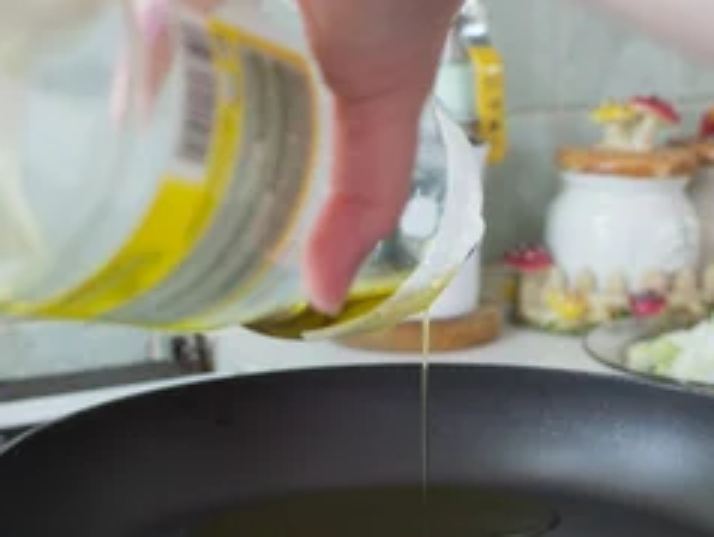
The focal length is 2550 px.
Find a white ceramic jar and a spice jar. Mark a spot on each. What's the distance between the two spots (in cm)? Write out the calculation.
White ceramic jar: pixel (622, 226), depth ≈ 141.3 cm
Spice jar: pixel (622, 214), depth ≈ 141.2 cm
Gap across the image ≈ 0.7 cm
Depth gap = 141.3 − 141.2 = 0.1 cm
Distance = √(gap across the image² + depth gap²) = √(0.7² + 0.1²) = 0.7 cm
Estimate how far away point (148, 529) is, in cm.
109.3
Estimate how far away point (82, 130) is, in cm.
81.5
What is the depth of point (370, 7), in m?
0.885
